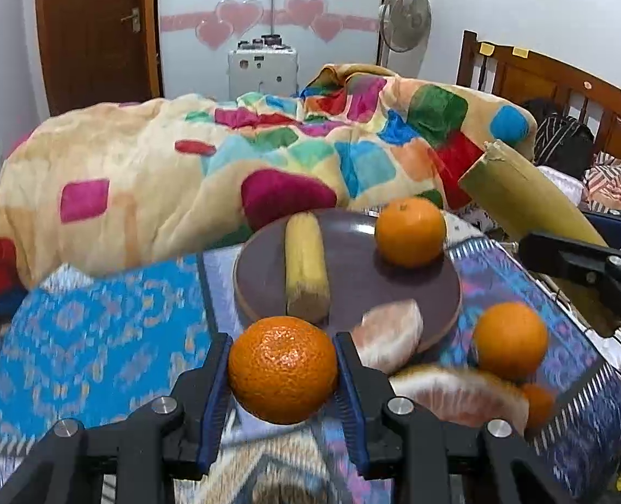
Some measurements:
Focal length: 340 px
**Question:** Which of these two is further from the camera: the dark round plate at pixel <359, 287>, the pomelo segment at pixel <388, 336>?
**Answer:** the dark round plate

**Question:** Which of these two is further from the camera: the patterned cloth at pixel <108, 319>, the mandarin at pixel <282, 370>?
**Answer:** the patterned cloth

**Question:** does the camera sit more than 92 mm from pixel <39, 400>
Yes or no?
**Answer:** yes

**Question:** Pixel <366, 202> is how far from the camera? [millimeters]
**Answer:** 580 mm

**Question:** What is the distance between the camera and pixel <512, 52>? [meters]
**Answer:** 1.118 m

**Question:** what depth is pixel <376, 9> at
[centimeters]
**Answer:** 179.4 cm

